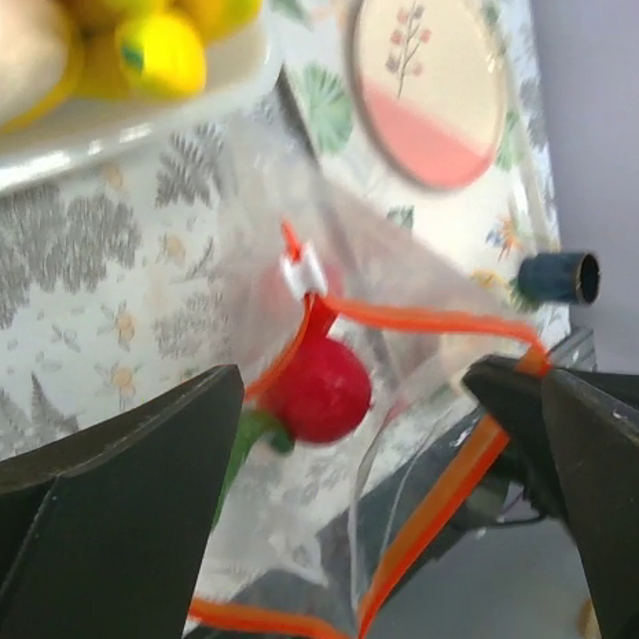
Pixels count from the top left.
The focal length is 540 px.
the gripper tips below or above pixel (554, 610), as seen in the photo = above
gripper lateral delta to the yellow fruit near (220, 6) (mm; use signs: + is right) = -72
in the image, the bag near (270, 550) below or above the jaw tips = below
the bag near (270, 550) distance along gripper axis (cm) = 4.9
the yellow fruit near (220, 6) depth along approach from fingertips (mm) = 157
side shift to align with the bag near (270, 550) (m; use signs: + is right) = -0.100
